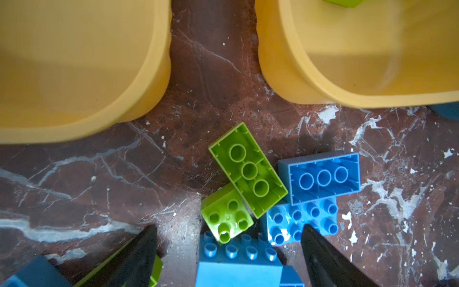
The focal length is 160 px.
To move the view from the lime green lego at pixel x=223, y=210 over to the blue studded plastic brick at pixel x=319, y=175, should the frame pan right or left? right
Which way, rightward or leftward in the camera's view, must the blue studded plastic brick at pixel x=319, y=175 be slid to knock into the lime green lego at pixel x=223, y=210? leftward
